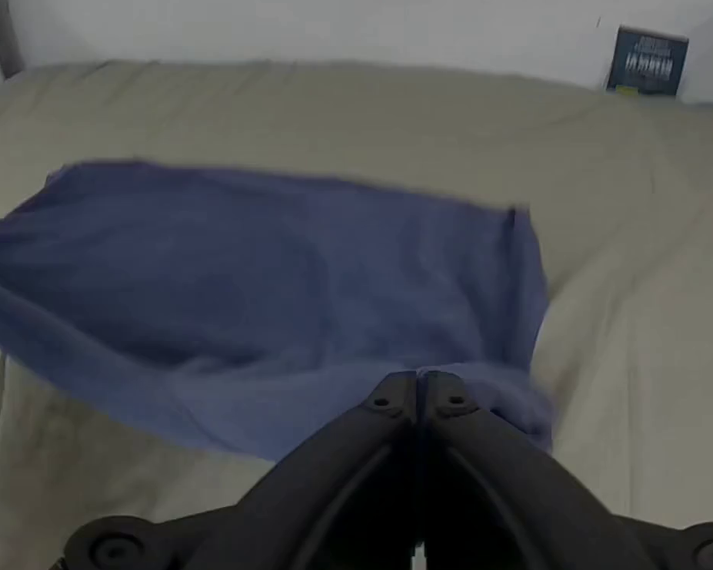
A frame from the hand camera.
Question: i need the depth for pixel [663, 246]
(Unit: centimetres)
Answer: 39.6 centimetres

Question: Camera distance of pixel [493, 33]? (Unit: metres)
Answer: 0.783 metres

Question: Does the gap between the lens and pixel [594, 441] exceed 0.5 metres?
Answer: no

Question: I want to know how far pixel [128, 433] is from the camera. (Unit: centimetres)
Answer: 32.2 centimetres

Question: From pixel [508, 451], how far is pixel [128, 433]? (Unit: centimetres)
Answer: 33.9 centimetres

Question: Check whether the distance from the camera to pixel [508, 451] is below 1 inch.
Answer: no

